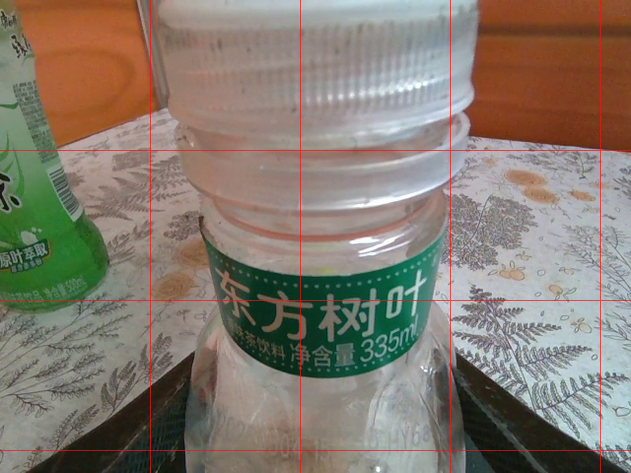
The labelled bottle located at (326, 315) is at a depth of 61 mm.
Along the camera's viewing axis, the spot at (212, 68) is 53 mm out.
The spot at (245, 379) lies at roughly 75 mm from the camera.
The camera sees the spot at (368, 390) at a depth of 70 mm.
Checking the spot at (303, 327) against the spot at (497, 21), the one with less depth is the spot at (303, 327).
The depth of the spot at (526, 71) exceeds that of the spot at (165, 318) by 264 mm.
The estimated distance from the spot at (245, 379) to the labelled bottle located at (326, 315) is 26 mm.
